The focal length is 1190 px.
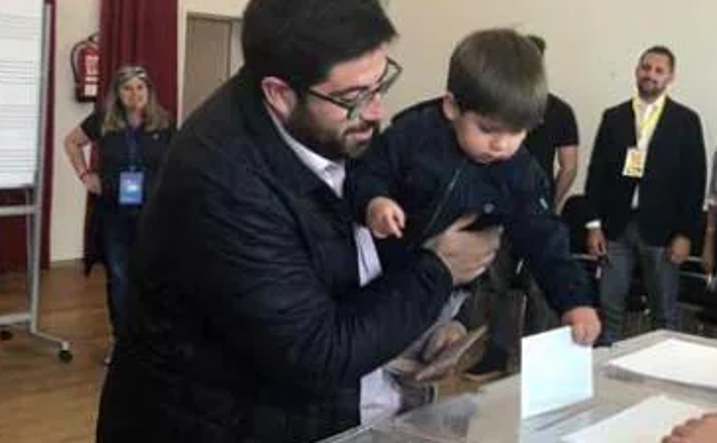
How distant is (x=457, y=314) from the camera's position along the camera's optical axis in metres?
2.05

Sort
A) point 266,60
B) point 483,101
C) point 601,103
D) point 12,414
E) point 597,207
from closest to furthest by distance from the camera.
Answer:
point 266,60 < point 483,101 < point 12,414 < point 597,207 < point 601,103

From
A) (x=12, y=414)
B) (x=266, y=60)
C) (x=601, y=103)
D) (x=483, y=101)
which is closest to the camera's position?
(x=266, y=60)

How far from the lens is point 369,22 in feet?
4.52

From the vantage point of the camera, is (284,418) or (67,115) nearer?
(284,418)

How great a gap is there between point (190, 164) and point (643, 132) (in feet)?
14.9

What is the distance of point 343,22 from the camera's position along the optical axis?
1363 millimetres

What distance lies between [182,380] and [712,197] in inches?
175

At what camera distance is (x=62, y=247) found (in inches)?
301

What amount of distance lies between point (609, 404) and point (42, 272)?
240 inches

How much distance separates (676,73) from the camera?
22.1 ft

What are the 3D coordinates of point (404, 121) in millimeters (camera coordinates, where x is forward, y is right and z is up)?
(2308, 87, 192)

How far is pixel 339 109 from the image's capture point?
1.41 m

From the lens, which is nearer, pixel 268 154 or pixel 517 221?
pixel 268 154

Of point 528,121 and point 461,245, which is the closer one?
point 461,245

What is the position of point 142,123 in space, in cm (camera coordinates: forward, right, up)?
(518, -94, 43)

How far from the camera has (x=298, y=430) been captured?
1471 millimetres

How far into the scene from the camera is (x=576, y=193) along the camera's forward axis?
6.78 m

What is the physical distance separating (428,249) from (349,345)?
20cm

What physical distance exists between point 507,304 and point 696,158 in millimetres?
1116

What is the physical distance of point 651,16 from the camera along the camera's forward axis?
22.4 feet

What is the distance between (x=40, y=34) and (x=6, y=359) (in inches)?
59.5

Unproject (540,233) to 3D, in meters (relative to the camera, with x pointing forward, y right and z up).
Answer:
(2.22, 0.33, -0.02)
